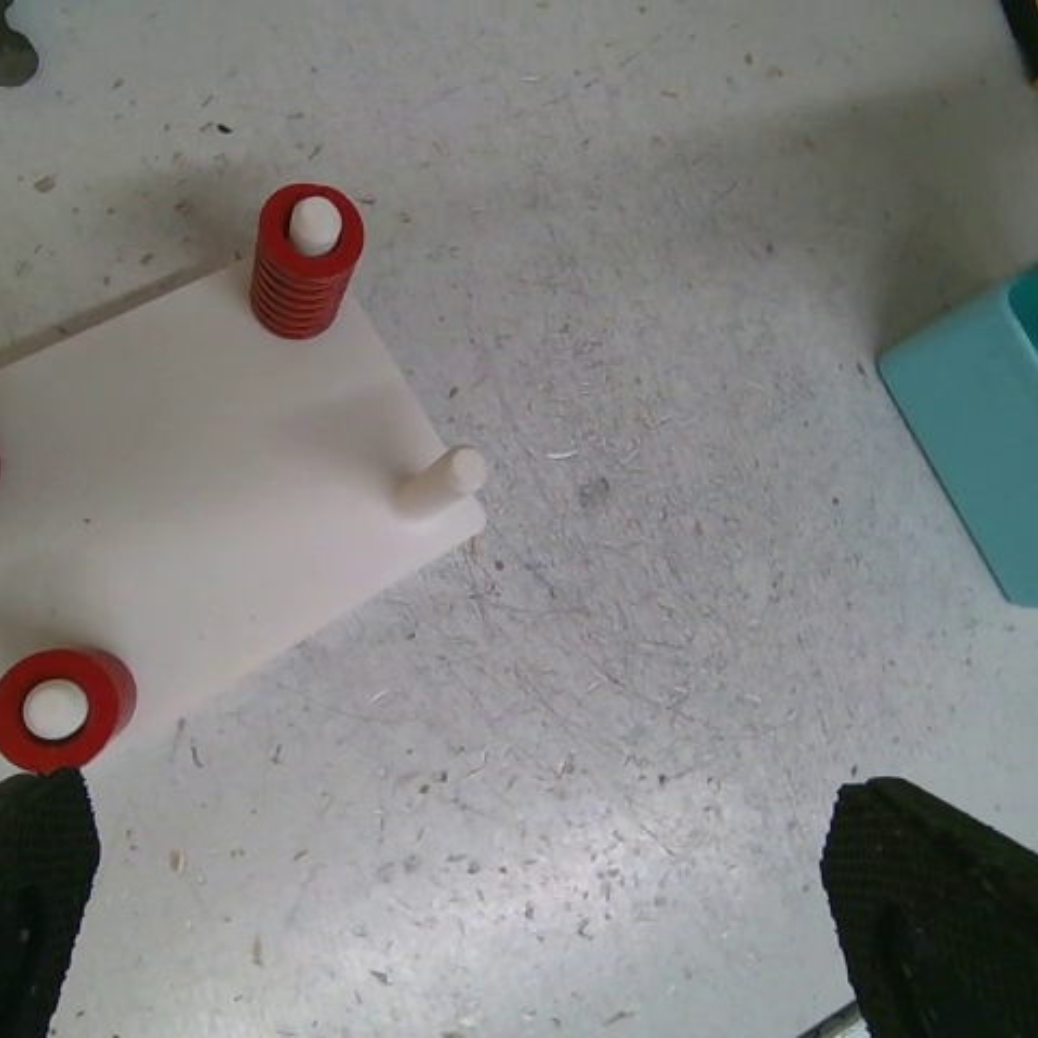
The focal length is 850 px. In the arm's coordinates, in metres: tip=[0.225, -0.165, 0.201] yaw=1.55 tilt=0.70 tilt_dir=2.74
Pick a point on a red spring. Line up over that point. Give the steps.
Red spring: at (299, 290)
Going straight down, the gripper lands at: (298, 739)
Offset right in the picture ≈ -0.010 m
Offset up in the picture ≈ 0.130 m
Picture right, in the arm's axes = (cos(yaw), sin(yaw)) = (cos(1.55), sin(1.55)) = (0.021, 1.000)
Picture up, in the arm's axes = (-sin(yaw), cos(yaw)) = (-1.000, 0.021)
Move = offset right × picture right + offset up × picture up = -0.010 × (0.021, 1.000) + 0.130 × (-1.000, 0.021) = (-0.130, -0.007) m
Target = tip + move = (0.225, -0.165) + (-0.130, -0.007) = (0.095, -0.172) m
Length of the move = √((-0.130)² + (-0.007)²) = 0.130 m
Lined up already (within 0.02 m)? 0.130 ≥ 0.02, so no
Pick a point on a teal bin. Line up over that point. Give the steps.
Teal bin: at (1000, 383)
Going straight down, the gripper lands at: (298, 739)
Offset right in the picture ≈ 0.252 m
Offset up in the picture ≈ 0.129 m
Picture right, in the arm's axes = (cos(yaw), sin(yaw)) = (cos(1.55), sin(1.55)) = (0.021, 1.000)
Picture up, in the arm's axes = (-sin(yaw), cos(yaw)) = (-1.000, 0.021)
Move = offset right × picture right + offset up × picture up = 0.252 × (0.021, 1.000) + 0.129 × (-1.000, 0.021) = (-0.124, 0.255) m
Target = tip + move = (0.225, -0.165) + (-0.124, 0.255) = (0.101, 0.090) m
Length of the move = √((-0.124)² + 0.255²) = 0.284 m
Lined up already (within 0.02 m)? 0.284 ≥ 0.02, so no
